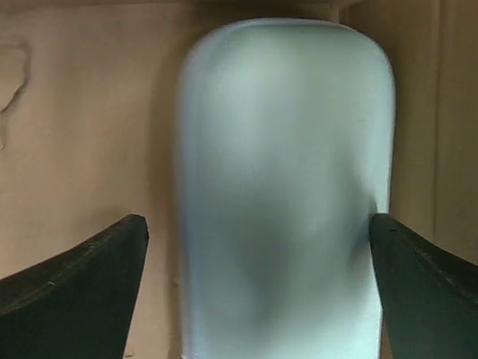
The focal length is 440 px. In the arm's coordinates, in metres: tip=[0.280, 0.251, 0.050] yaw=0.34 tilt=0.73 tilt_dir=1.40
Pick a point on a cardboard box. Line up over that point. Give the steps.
Cardboard box: pixel (50, 51)
Going straight down, the gripper lands at: (256, 225)
Gap right in the picture ~ -0.058 m
Gap up in the picture ~ 0.058 m
Picture right, in the arm's axes = (cos(yaw), sin(yaw)) = (cos(0.34), sin(0.34)) = (0.943, 0.333)
Picture up, in the arm's axes = (-sin(yaw), cos(yaw)) = (-0.333, 0.943)
Move = gap right * picture right + gap up * picture up = -0.058 * (0.943, 0.333) + 0.058 * (-0.333, 0.943) = (-0.074, 0.035) m
New position = tip + move = (0.280, 0.251) + (-0.074, 0.035) = (0.206, 0.286) m
Length of the move = sqrt((-0.074)**2 + 0.035**2) = 0.082 m
Lined up before moving (within 0.02 m)? 0.082 >= 0.02, so no
